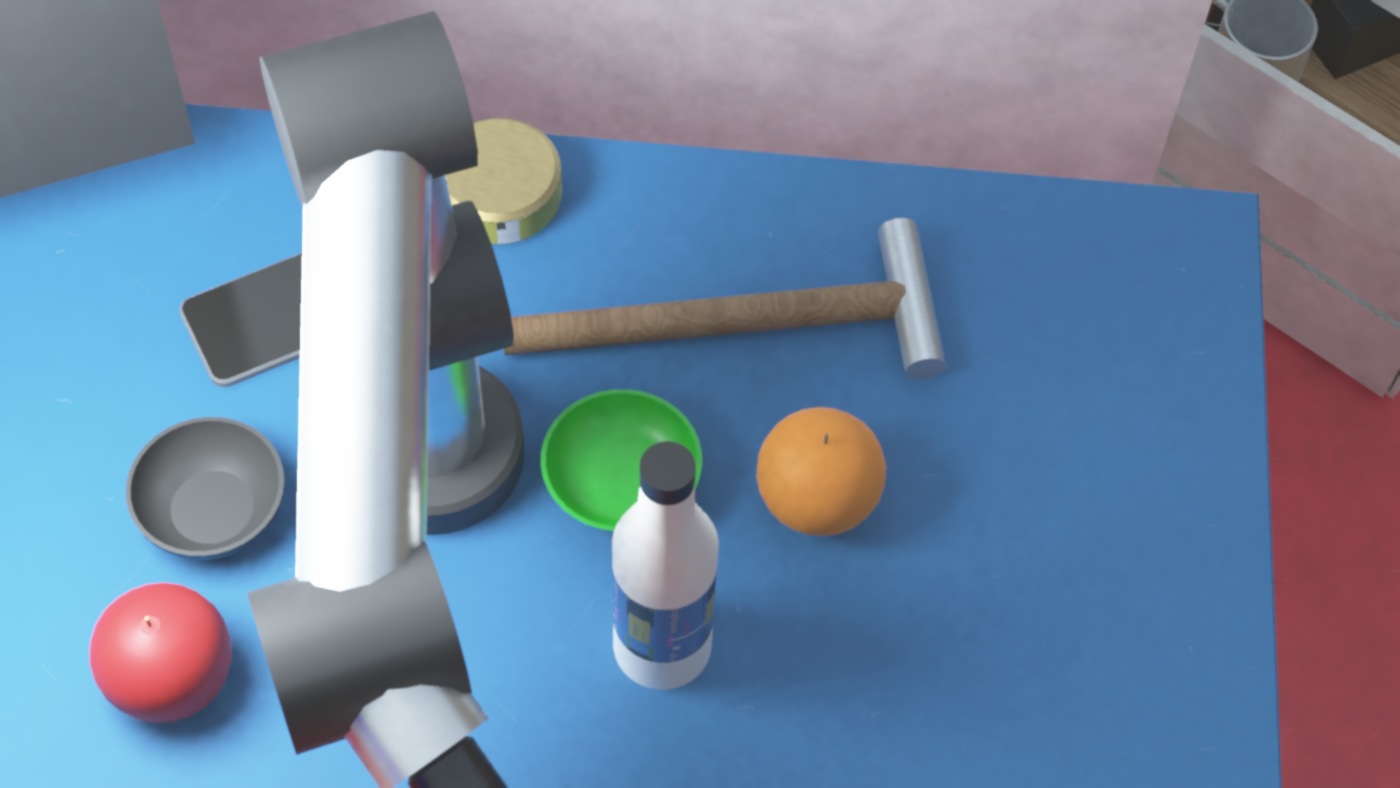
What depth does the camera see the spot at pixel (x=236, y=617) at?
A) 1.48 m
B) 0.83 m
A
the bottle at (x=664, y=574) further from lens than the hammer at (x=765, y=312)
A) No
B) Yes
A
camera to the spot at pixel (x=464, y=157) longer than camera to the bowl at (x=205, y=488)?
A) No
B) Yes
A
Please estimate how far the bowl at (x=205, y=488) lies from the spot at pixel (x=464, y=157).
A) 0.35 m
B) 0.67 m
A
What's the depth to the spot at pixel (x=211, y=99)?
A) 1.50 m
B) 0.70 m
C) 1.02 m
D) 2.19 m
D
